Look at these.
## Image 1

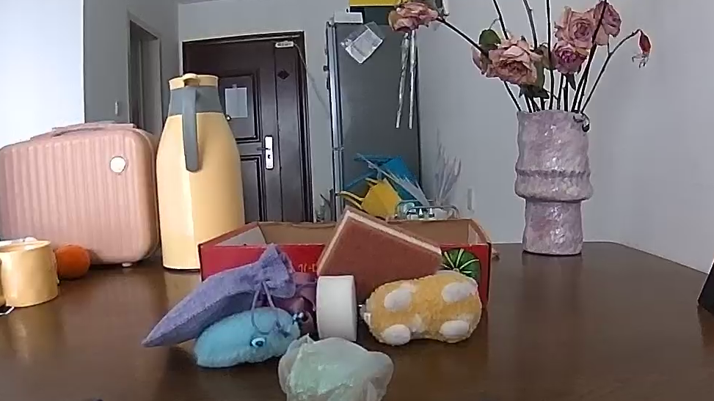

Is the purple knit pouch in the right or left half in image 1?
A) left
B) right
A) left
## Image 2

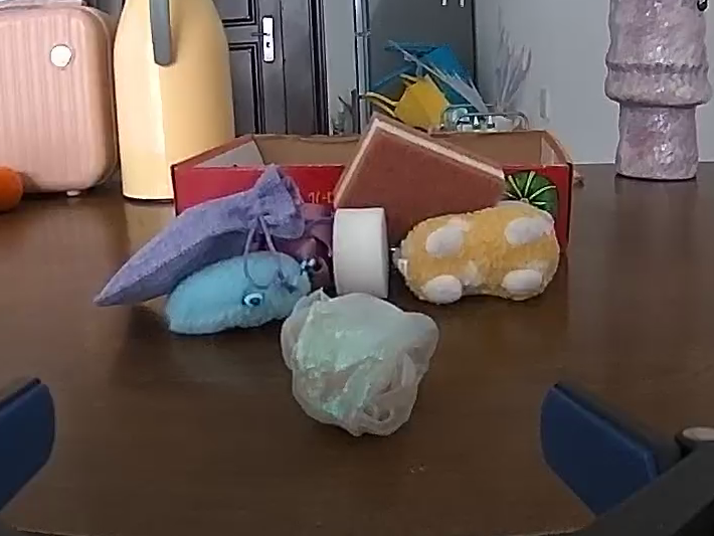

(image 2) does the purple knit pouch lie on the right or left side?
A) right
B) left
B) left
